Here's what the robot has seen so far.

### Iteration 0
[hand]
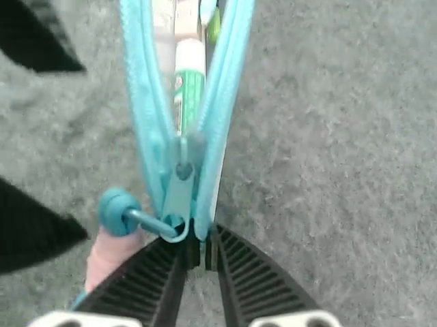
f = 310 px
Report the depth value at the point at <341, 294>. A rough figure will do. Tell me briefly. Roughly 220 mm.

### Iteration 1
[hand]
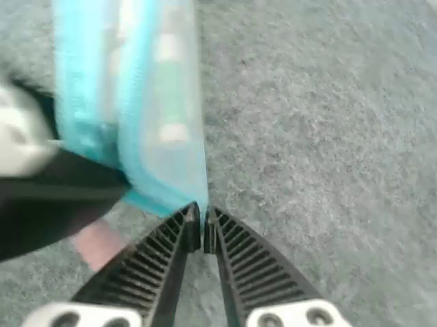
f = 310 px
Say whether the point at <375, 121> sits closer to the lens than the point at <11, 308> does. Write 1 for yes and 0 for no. 0

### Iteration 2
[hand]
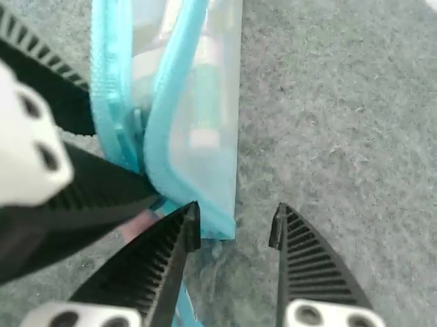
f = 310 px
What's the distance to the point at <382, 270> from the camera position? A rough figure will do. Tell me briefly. Maybe 209 mm.
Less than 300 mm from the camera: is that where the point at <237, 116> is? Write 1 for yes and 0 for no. 1
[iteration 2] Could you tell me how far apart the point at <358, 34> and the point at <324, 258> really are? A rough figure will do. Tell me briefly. Close to 272 mm.

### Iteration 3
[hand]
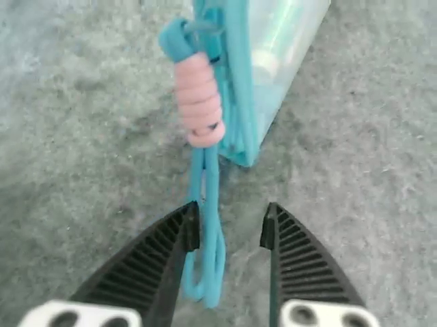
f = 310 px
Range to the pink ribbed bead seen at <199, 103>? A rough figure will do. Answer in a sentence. I'd say 115 mm.

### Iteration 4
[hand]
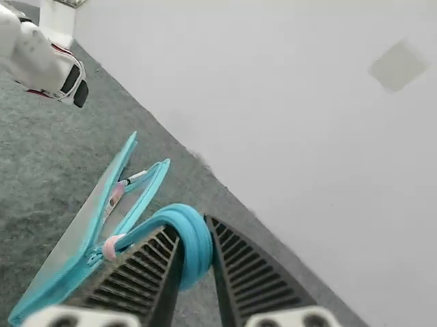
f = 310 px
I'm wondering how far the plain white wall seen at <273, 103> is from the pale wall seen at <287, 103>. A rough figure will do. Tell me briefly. Looks like 26 mm.
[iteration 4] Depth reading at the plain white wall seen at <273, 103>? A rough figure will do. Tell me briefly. Around 559 mm.
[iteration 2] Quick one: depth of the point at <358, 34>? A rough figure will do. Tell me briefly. About 299 mm from the camera.
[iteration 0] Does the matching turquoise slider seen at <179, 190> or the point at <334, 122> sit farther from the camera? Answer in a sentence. The farther one is the point at <334, 122>.
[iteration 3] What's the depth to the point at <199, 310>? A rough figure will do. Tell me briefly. Maybe 162 mm.
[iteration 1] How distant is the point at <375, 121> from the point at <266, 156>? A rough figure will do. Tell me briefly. About 111 mm apart.
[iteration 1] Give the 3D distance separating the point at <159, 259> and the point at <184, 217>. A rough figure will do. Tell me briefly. About 27 mm apart.
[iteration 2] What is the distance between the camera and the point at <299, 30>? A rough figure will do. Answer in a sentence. The camera is 283 mm from the point at <299, 30>.
